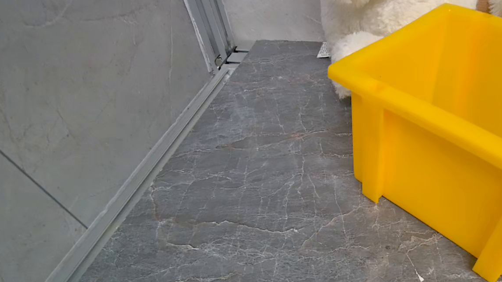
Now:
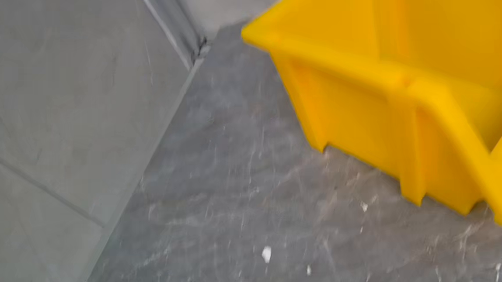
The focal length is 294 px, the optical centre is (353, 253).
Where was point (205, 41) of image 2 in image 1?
[235, 48]
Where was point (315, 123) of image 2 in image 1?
[376, 176]
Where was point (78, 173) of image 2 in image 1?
[70, 162]
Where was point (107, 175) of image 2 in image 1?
[104, 169]
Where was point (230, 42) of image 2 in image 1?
[267, 59]
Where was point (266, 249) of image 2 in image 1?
out of view
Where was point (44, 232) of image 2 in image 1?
[12, 226]
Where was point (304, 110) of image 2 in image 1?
[369, 161]
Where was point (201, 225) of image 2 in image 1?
[223, 259]
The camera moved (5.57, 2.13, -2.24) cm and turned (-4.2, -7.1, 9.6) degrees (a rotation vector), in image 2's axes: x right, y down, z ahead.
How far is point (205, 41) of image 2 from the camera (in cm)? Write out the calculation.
Same point in image 1: (235, 48)
Lens distortion: small, but non-square pixels can throw off triangulation
Depth by eye ≈ 41.2 cm
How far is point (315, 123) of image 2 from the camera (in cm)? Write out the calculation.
Same point in image 1: (376, 176)
Lens distortion: small, but non-square pixels can throw off triangulation
Depth by eye ≈ 20.7 cm
